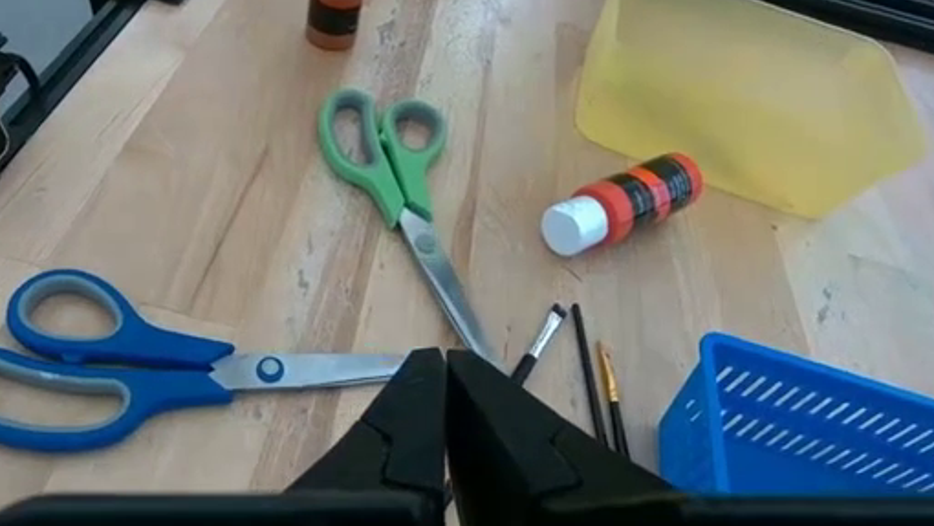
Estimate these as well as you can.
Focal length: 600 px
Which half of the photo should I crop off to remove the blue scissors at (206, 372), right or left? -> left
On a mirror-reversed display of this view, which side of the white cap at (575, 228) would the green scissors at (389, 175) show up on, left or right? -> right
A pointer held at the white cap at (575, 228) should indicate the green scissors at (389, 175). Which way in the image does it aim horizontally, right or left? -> left
